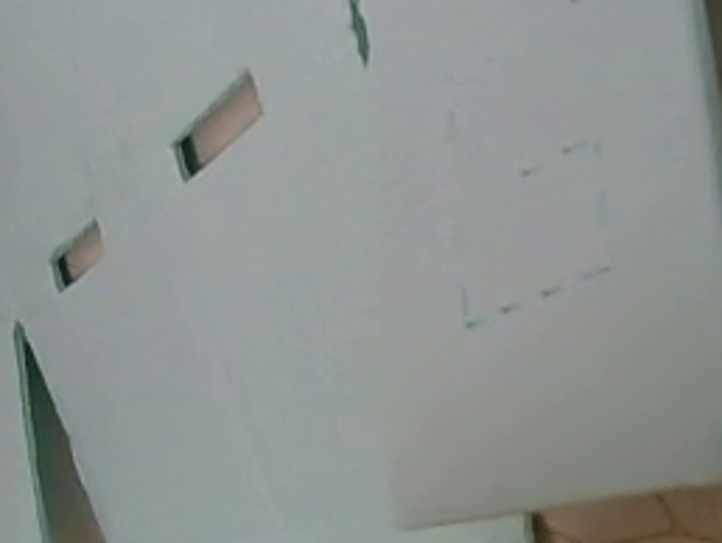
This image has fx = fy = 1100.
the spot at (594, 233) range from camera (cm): 7
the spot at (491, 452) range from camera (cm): 8
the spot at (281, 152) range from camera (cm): 11
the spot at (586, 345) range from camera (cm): 7
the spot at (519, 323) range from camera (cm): 8
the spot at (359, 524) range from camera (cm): 11
